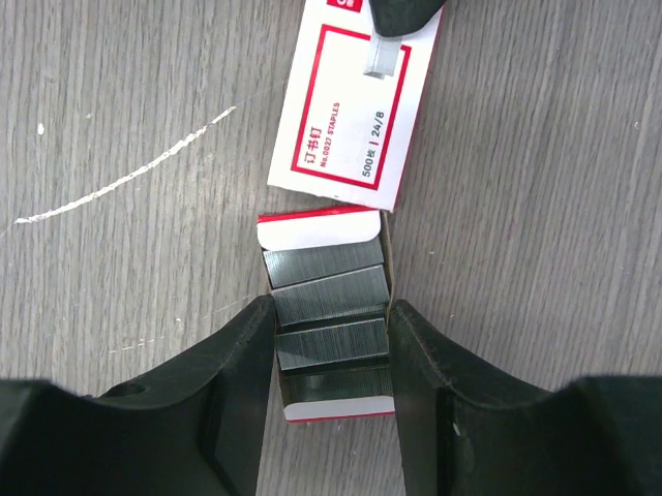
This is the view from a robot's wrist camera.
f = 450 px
Q: What is the depth value of the spot at pixel (123, 324)? A rough figure will do. Answer in a sentence.
A: The picture puts the spot at pixel (123, 324) at a depth of 15 cm.
Q: What's the spatial distance between the sleeve near (351, 103) and the spot at pixel (148, 292)? A rough figure will do. Answer in a sentence. Don't guess: give n/a if it isn't shown.
A: A string stretched from the sleeve near (351, 103) to the spot at pixel (148, 292) would measure 9 cm.
Q: How far away from the viewer does the spot at pixel (170, 333) sit? A rough figure will do. Answer in a sentence.
A: Measured from the camera, the spot at pixel (170, 333) is 15 cm away.
